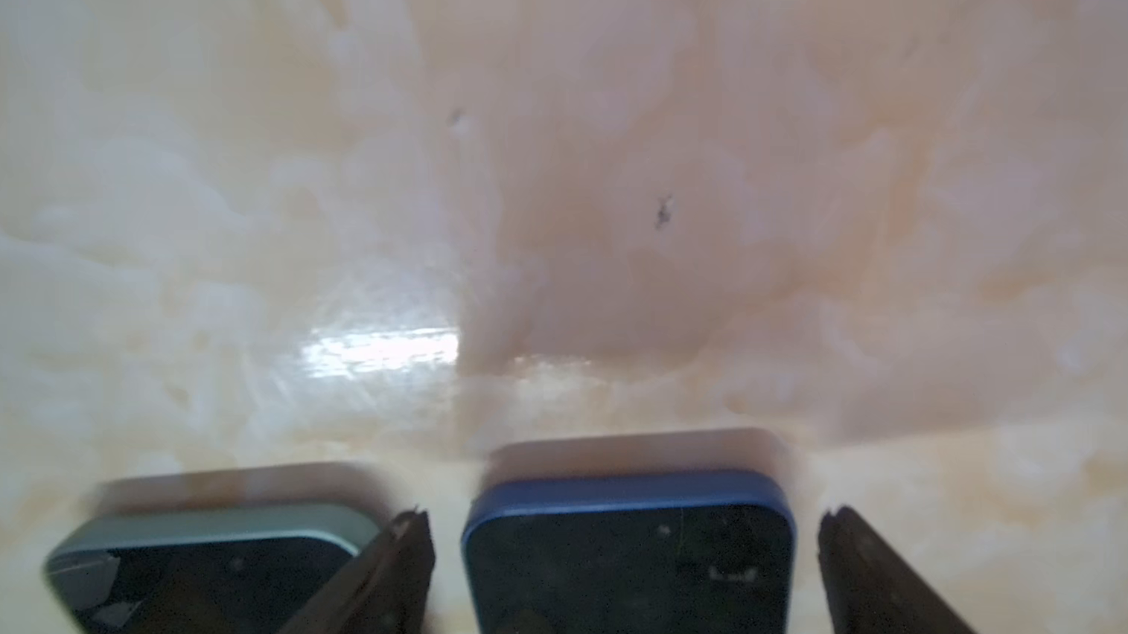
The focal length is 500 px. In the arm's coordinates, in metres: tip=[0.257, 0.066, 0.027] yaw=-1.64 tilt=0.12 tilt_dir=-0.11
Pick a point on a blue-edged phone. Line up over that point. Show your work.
Blue-edged phone: pixel (629, 576)
Where the gripper would land: (616, 491)
Error right in the picture ≈ 0.002 m
Error up in the picture ≈ -0.021 m
Picture right, in the arm's axes = (cos(yaw), sin(yaw)) = (cos(-1.64), sin(-1.64)) = (-0.069, -0.998)
Picture up, in the arm's axes = (-sin(yaw), cos(yaw)) = (0.998, -0.069)
Move = error right · picture right + error up · picture up = 0.002 · (-0.069, -0.998) + (-0.021) · (0.998, -0.069) = (-0.021, -0.001) m
New position = tip + move = (0.257, 0.066) + (-0.021, -0.001) = (0.236, 0.065) m
Length of the move = √((-0.021)² + (-0.001)²) = 0.021 m
Lined up already (within 0.02 m)? 0.021 ≥ 0.02, so no
